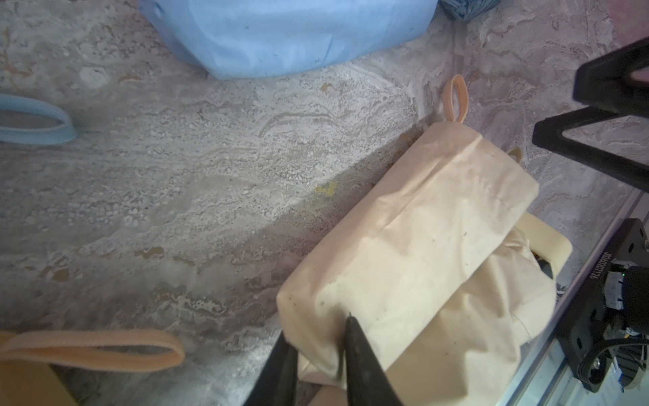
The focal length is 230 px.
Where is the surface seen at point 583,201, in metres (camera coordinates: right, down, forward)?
(0.292, 0.002, 0.253)

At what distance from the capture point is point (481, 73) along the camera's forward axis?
0.207 meters

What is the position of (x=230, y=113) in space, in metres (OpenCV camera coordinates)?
(-0.051, -0.045, 0.128)

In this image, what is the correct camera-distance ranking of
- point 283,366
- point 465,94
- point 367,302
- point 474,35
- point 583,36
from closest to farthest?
point 283,366 → point 367,302 → point 465,94 → point 474,35 → point 583,36

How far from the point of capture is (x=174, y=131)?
0.118 meters

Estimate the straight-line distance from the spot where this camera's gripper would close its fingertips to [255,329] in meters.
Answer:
0.049

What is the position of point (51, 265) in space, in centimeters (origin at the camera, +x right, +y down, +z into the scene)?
(-11.6, 2.7, 9.8)

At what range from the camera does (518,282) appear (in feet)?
0.416

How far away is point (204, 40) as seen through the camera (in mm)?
84

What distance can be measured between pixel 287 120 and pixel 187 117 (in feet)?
0.176

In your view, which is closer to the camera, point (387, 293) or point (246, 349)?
point (387, 293)

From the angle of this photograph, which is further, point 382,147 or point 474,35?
point 474,35

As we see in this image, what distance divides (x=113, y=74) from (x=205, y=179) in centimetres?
6.2

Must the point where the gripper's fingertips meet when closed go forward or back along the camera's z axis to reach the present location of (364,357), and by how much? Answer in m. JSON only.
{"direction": "back", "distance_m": 0.024}

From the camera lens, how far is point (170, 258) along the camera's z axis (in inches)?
4.46

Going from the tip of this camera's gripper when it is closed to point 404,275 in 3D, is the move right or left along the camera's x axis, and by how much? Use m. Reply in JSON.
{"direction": "right", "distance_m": 0.037}

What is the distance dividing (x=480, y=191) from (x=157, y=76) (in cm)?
18.5

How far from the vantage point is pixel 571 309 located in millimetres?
227

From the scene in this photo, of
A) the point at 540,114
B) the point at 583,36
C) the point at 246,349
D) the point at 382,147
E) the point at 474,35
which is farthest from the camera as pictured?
the point at 583,36

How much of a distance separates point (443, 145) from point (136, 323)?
187mm

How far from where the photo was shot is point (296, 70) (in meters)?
0.122

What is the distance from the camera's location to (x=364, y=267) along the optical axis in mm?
95

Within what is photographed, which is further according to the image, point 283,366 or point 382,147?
point 382,147

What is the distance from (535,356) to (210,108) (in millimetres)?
322

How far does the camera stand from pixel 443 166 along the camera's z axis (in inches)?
5.09

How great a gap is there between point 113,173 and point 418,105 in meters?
0.196

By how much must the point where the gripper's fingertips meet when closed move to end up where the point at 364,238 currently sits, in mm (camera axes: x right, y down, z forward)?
(19, -34, 5)
